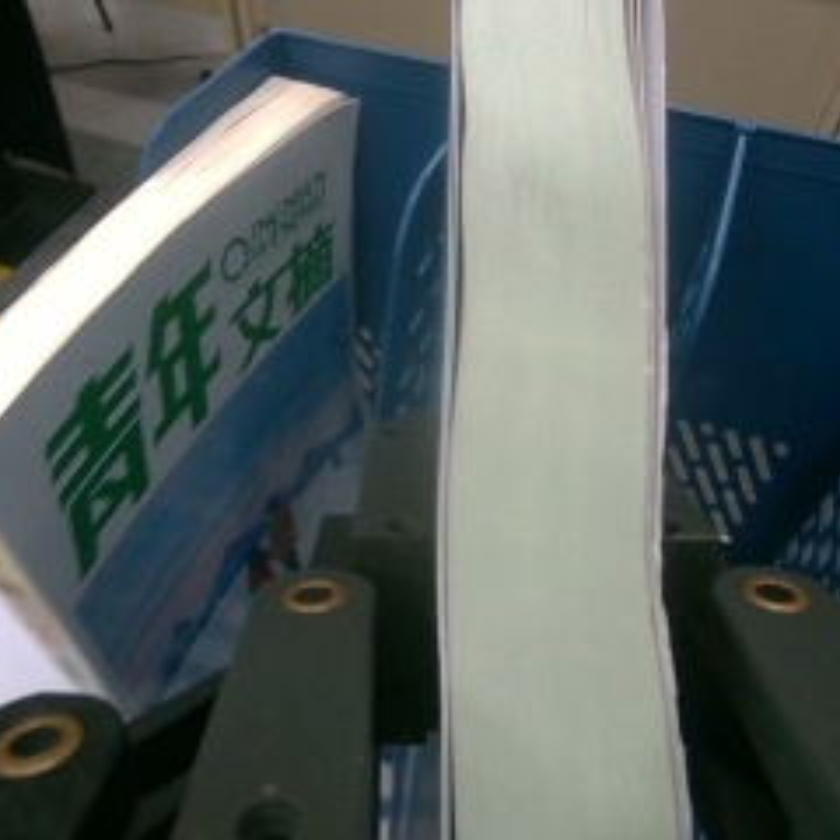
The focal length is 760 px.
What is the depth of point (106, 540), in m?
0.225
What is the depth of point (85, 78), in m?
1.998
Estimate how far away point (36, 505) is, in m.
0.189
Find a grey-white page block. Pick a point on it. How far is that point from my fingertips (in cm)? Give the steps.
Where the fingertips would meet: at (493, 465), depth ≈ 11.2 cm
Grey-white page block: at (558, 435), depth ≈ 7.7 cm
Forward = object depth − fingertip depth = 7.7 − 11.2 = -3.5 cm
Right of the fingertips ≈ 0.4 cm
Down from the fingertips ≈ -0.5 cm
Distance = √(forward² + right² + down²) = √((-3.5)² + 0.4² + (-0.5)²) = 3.6 cm
